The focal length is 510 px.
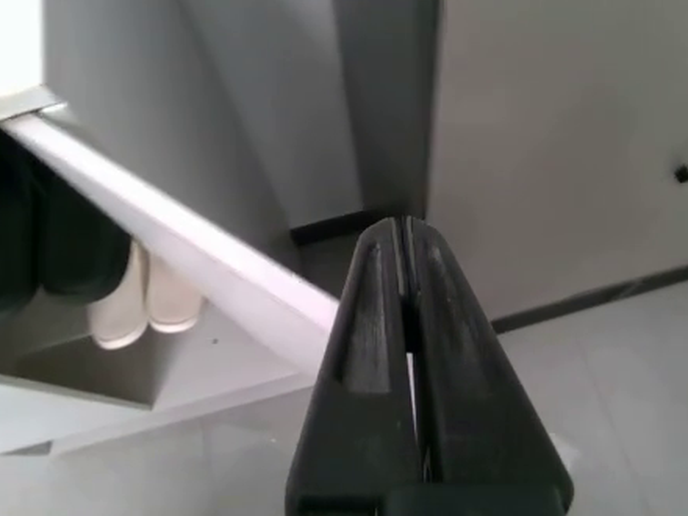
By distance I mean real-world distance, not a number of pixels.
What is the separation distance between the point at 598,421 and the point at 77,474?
3.407 ft

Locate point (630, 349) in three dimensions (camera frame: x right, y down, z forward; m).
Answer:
(0.586, 0.188, 1.018)

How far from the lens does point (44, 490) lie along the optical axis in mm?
1034

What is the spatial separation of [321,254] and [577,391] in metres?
0.607

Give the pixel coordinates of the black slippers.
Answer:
[16, 218]

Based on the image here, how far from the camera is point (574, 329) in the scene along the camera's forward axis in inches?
40.85

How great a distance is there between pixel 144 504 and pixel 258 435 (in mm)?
255

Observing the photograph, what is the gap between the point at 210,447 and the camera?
1023 mm

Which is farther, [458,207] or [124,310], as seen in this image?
[124,310]

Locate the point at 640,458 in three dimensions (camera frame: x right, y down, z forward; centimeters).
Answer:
(57.0, 38.7, 95.3)

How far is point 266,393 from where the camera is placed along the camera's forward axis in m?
0.986

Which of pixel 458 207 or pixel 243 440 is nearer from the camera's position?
pixel 458 207

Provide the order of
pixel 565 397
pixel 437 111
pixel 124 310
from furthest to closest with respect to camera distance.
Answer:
pixel 565 397, pixel 124 310, pixel 437 111

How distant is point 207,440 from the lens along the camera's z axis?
1.025 metres

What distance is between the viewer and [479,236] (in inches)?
19.61

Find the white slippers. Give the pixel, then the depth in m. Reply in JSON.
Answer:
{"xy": [146, 304], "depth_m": 0.725}

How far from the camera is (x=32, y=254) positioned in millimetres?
495

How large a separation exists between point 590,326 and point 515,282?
499mm

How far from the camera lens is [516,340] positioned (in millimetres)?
1047
